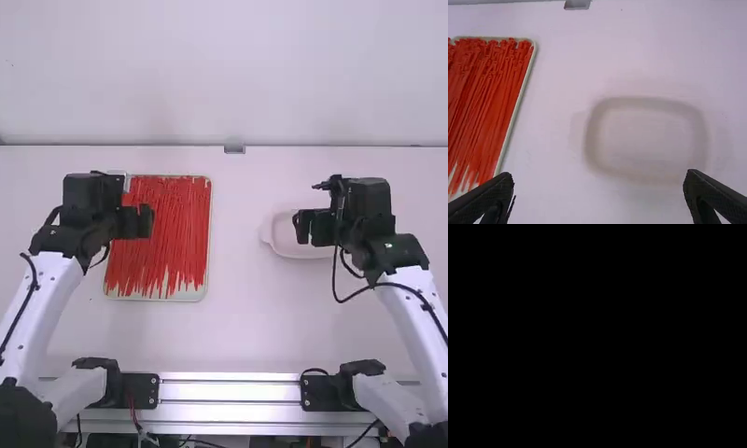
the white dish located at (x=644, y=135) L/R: Right.
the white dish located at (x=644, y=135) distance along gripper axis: 196 mm.
